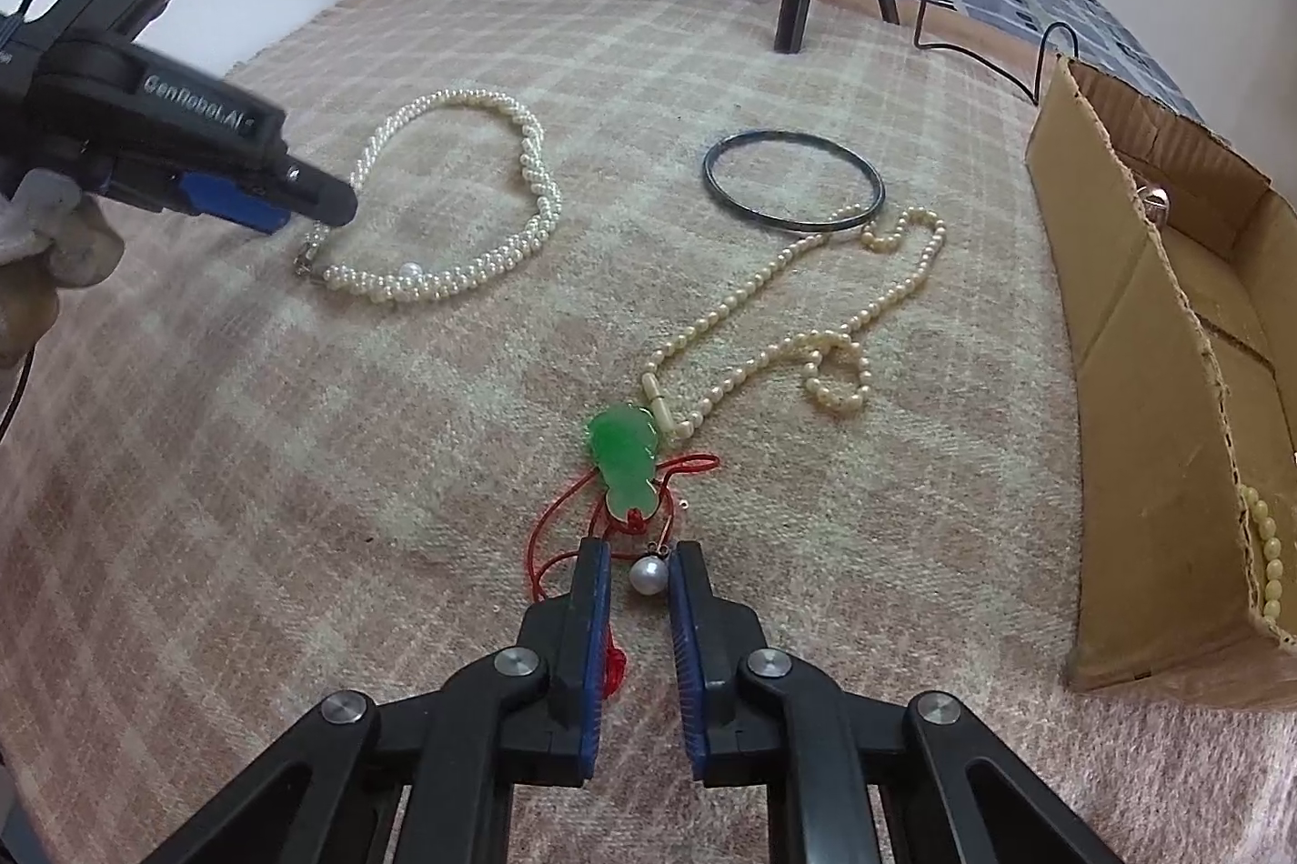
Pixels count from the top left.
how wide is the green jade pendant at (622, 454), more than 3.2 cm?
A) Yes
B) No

B)

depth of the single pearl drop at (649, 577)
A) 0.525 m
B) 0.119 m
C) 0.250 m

B)

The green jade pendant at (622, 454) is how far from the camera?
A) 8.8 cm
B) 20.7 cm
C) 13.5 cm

C)

